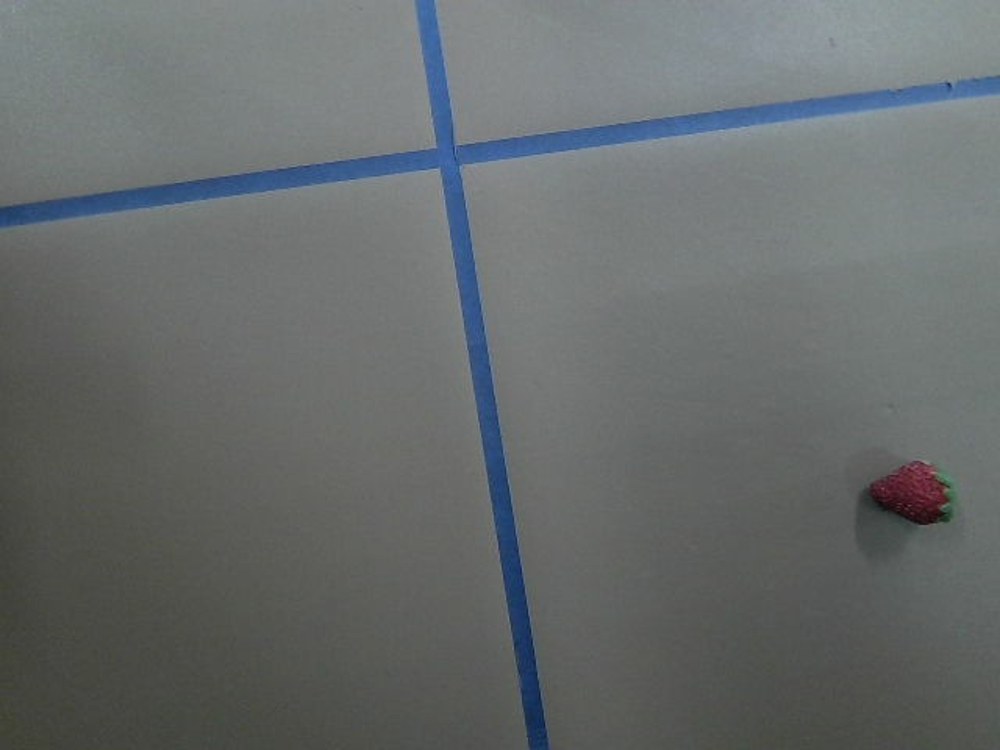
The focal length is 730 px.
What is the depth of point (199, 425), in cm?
35.4
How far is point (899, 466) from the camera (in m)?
0.376
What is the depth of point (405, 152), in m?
0.361
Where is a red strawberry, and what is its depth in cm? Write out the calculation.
Pixel: (917, 491)
Edges: (903, 516), (929, 465)
Apparent size = sqrt((929 - 903)^2 + (516 - 465)^2) = 57 px
Real size: about 2.8 cm
Distance = focal length * real size / apparent size = 730 * 2.8 / 57 = 35.9 cm
